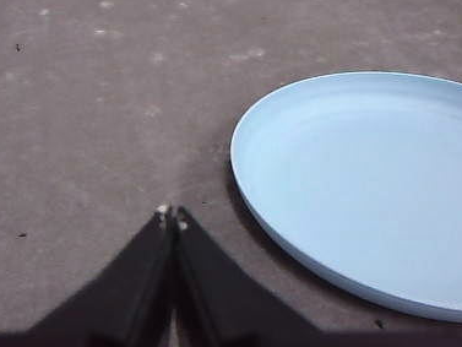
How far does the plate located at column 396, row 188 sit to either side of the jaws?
12.8 centimetres to the right to line up with the plate located at column 396, row 188.
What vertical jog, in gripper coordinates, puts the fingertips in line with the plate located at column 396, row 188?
The TCP, moving up or down in the gripper frame to center on the plate located at column 396, row 188, needs to go 8.0 centimetres down.
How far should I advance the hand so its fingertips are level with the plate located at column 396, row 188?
About 16.9 centimetres.
